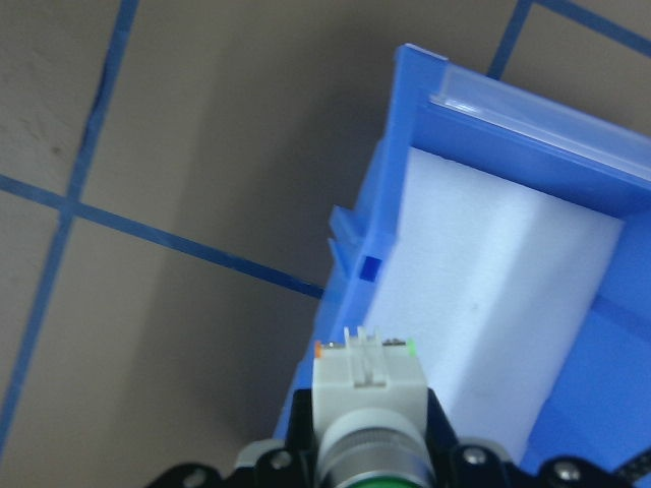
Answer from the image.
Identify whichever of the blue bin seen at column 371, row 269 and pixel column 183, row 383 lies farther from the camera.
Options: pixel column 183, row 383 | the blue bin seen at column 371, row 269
pixel column 183, row 383
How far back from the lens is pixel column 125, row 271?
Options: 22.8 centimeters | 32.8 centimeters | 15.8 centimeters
32.8 centimeters
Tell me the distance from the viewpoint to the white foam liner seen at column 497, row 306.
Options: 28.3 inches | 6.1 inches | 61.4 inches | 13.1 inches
13.1 inches
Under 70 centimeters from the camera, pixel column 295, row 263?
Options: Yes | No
Yes
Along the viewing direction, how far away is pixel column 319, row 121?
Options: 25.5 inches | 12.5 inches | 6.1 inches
12.5 inches
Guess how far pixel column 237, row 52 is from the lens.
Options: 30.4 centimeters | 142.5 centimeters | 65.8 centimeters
30.4 centimeters
